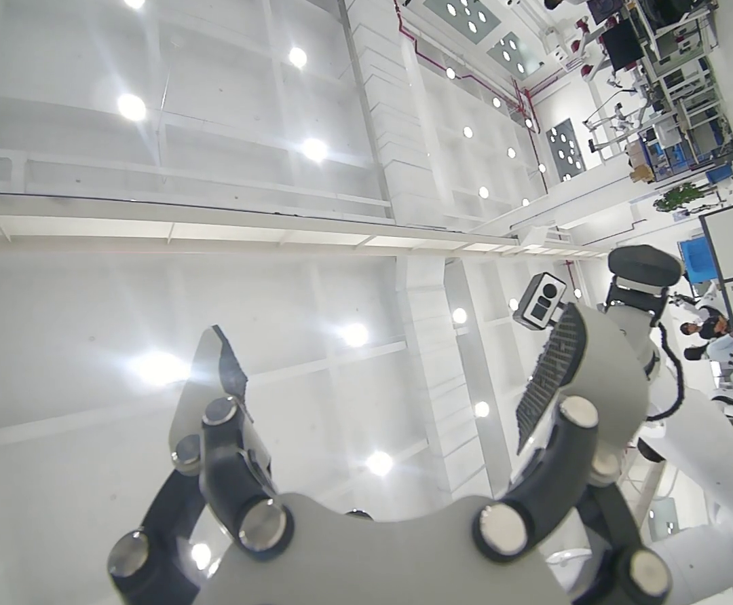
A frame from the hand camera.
* **camera-nearest of point (535,59) and point (474,487):** point (474,487)
* **point (169,70) vs point (394,3) farther:** point (394,3)
* **depth at point (106,64):** 2.8 metres
